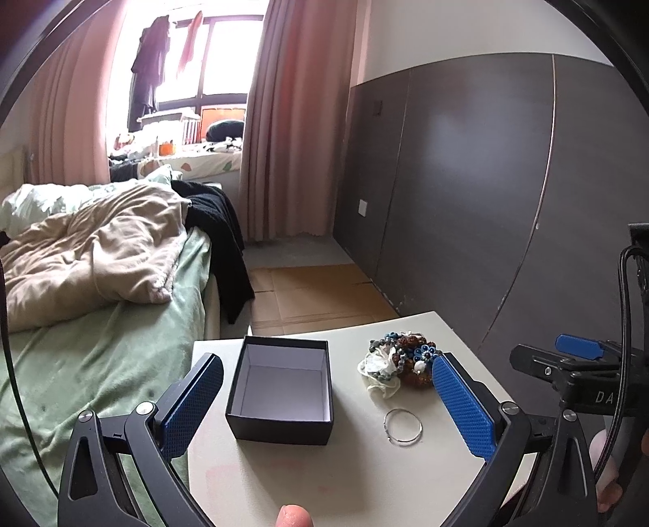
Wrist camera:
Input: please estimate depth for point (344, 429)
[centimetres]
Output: Around 25.5 centimetres.
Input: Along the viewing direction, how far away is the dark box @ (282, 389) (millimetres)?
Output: Around 294 millimetres.
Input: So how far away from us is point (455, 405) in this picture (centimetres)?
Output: Around 8.1 centimetres.
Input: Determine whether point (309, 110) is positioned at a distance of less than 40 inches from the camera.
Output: No.
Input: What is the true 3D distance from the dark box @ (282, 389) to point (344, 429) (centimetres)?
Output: Around 9.3 centimetres.
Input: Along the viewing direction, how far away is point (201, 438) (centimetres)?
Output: Around 21.4 centimetres.
